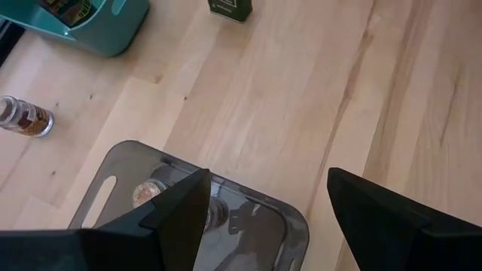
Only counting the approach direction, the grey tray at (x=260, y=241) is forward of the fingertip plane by 11.8 cm.
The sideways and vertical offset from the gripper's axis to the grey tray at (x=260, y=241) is 0.9 cm right and 14.5 cm down.
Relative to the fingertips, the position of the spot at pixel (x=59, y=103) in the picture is higher.
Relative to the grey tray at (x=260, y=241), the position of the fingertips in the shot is higher.
